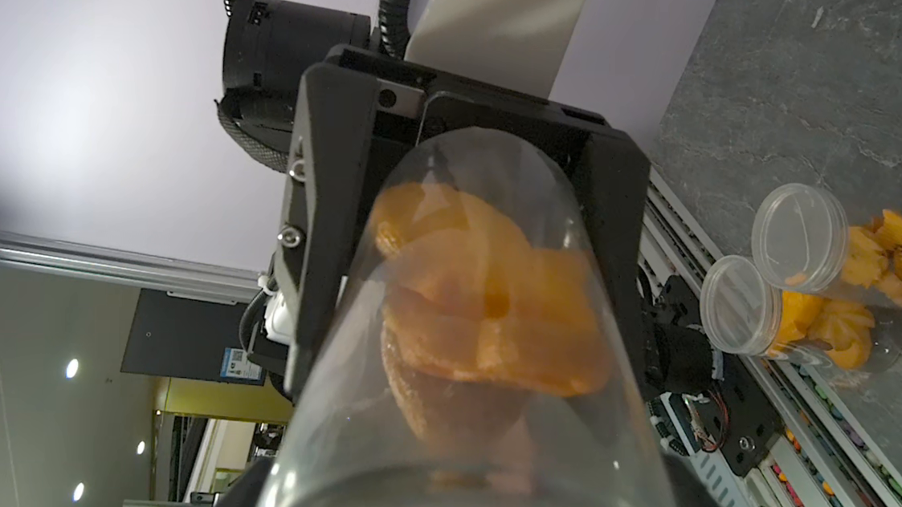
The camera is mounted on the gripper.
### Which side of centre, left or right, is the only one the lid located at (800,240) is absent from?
left

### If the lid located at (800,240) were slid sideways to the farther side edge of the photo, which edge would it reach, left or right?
left

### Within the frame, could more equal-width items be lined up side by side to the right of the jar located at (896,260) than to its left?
no

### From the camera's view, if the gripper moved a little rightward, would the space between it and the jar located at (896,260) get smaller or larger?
smaller

